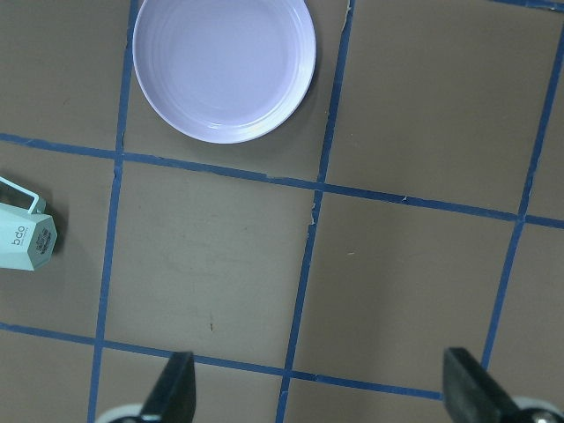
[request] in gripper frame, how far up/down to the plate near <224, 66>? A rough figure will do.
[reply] Move 19 centimeters up.
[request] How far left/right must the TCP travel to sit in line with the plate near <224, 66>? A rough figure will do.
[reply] It comes to 8 centimeters left.
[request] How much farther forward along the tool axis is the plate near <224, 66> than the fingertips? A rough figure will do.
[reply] Something like 33 centimeters.
